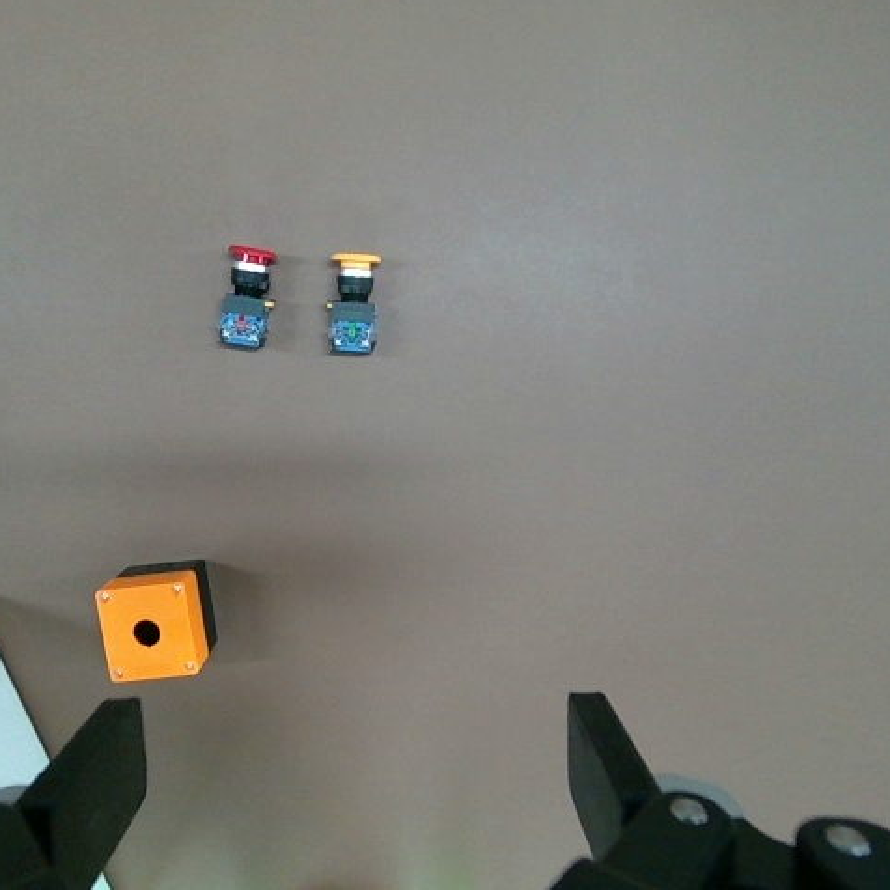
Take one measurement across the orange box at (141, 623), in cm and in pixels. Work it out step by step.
Actual size ≈ 8.6 cm
Edges: (100, 630), (211, 613)
Size in the image = √((211 − 100)² + (630 − 613)²) = 112 px
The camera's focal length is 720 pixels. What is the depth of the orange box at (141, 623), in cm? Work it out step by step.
Distance = focal length × actual size ÷ size in the image = 720 × 8.6 ÷ 112 = 55.3 cm
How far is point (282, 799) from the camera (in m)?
0.658
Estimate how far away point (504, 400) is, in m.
0.602
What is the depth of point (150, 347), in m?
0.599
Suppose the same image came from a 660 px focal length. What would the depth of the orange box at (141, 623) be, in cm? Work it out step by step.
Distance = focal length × actual size ÷ size in the image = 660 × 8.6 ÷ 112 = 50.7 cm
